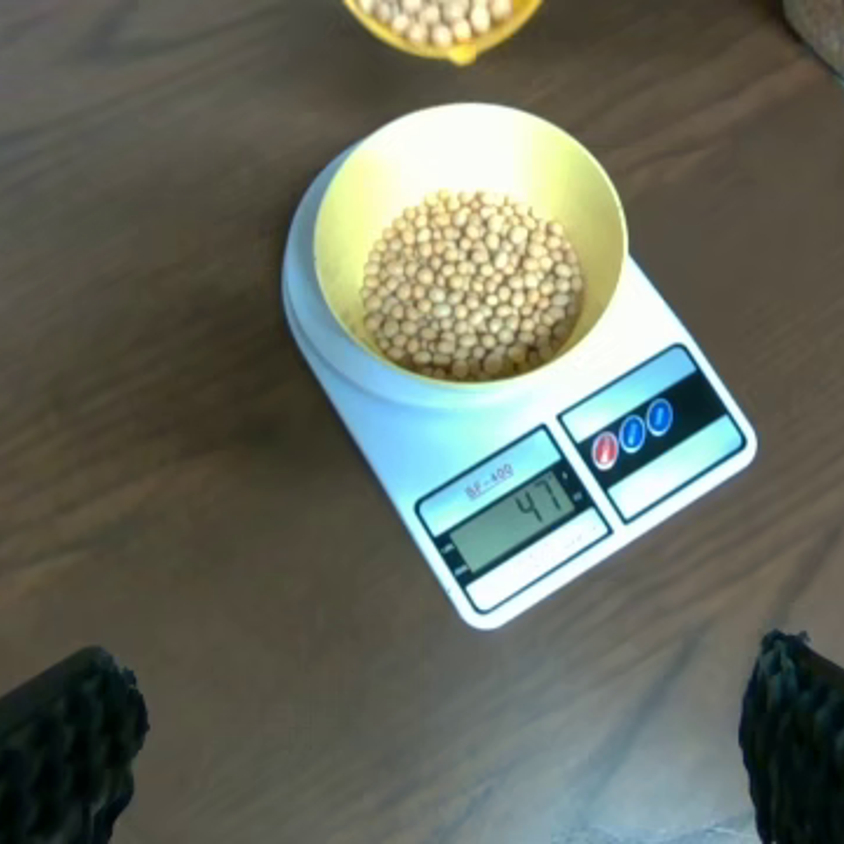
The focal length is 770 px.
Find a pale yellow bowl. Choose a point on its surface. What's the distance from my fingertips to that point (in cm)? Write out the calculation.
Where the fingertips would meet: at (436, 693), depth ≈ 9.5 cm
Pale yellow bowl: at (455, 148), depth ≈ 31.8 cm
Ahead = object depth - fingertip depth = 31.8 - 9.5 = 22.3 cm
Right of the fingertips ≈ 0.6 cm
Down from the fingertips ≈ -14.9 cm
Straight-line distance = √(ahead² + right² + down²) = √(22.3² + 0.6² + (-14.9)²) = 26.8 cm
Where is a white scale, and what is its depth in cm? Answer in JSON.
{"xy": [528, 477], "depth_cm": 32.6}
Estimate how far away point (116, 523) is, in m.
0.343
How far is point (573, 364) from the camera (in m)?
0.337
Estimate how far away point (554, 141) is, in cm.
30.2
